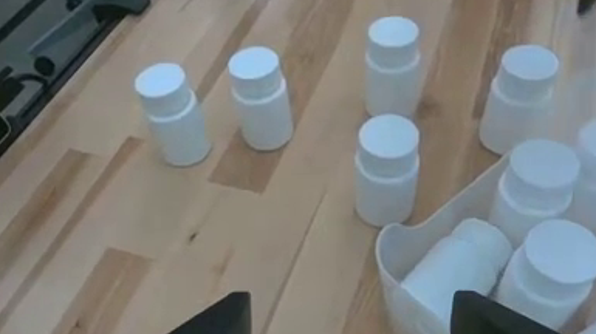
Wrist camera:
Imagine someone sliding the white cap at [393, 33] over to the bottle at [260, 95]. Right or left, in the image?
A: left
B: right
A
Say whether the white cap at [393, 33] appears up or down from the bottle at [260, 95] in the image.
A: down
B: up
B
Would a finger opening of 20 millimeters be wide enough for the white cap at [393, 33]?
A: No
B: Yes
A
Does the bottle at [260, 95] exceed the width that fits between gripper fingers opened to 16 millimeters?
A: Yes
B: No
A
